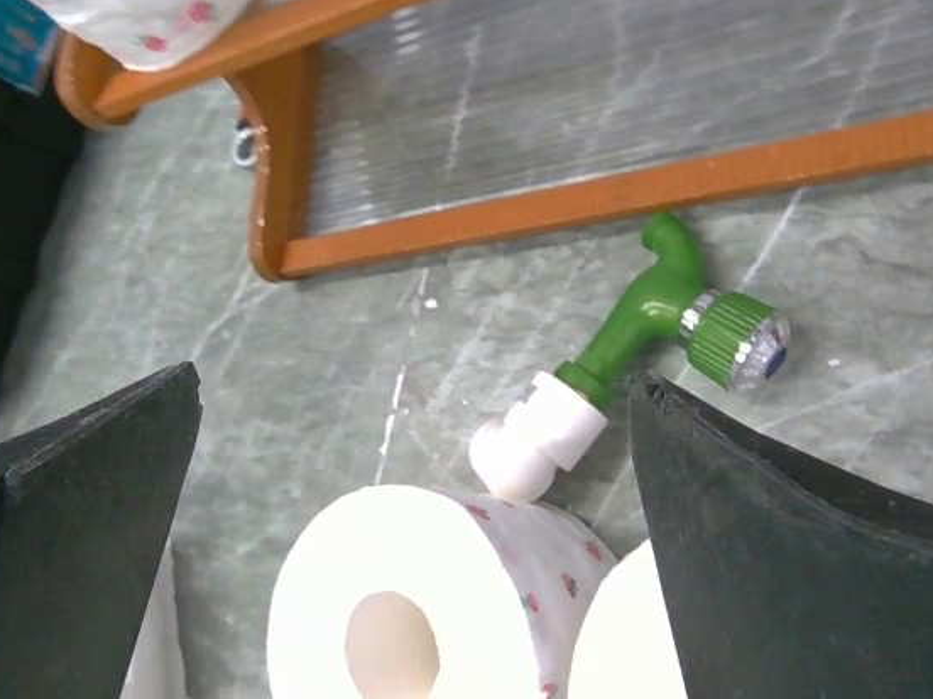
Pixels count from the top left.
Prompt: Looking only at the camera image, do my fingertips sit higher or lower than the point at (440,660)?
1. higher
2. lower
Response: 1

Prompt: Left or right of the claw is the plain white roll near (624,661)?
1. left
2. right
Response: 2

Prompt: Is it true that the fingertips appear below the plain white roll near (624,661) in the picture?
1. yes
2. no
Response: 2

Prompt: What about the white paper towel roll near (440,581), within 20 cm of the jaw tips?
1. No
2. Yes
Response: 2

